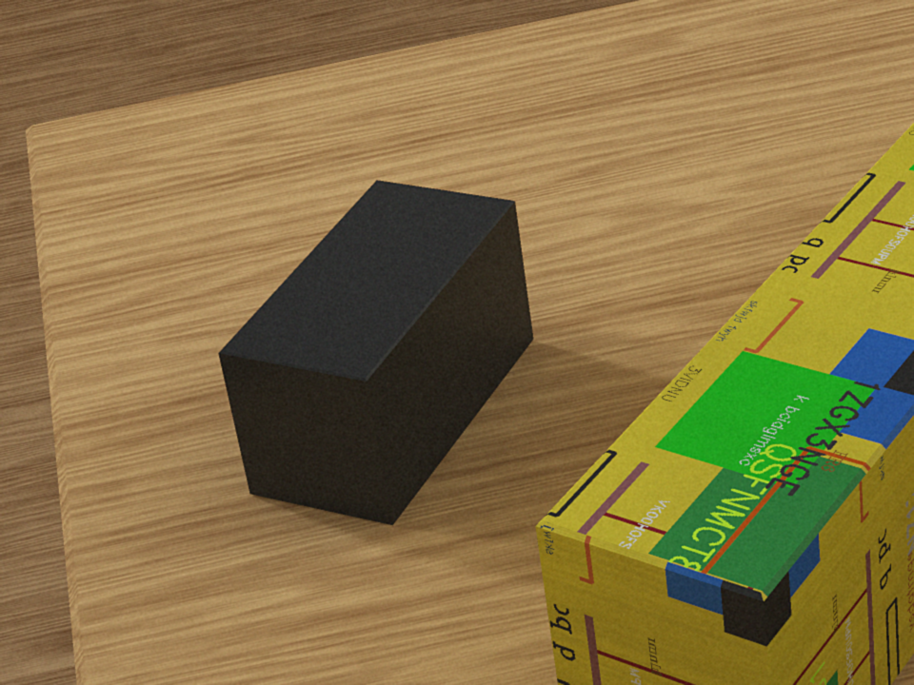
Relative to the camera, the block at (379, 350) sits at a depth of 42.5 cm.
The distance from the camera to the spot at pixel (413, 479) is 44.1 cm.
The difference in camera distance, the spot at pixel (379, 521) minus the spot at pixel (799, 434), is 7.3 cm.
Measured from the camera, the spot at pixel (31, 356) sits behind the spot at pixel (591, 198) by 170.7 cm.
Taking depth into account, the spot at pixel (591, 198) and the block at (379, 350) are 11.0 cm apart.
The distance separating the spot at pixel (827, 81) and the spot at pixel (587, 635) is roughly 22.2 cm.
The spot at pixel (827, 81) appears at a camera distance of 54.9 cm.
